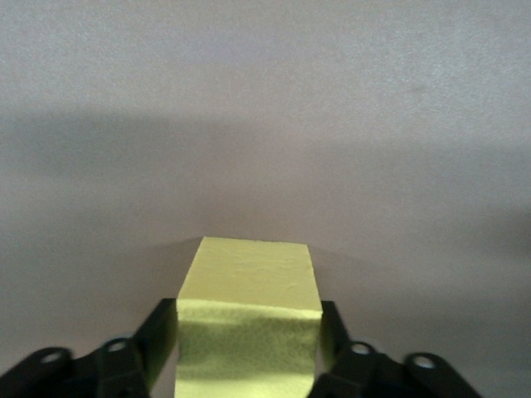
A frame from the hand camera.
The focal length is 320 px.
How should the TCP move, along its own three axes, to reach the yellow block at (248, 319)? Go 0 cm right, 2 cm up and 4 cm back.
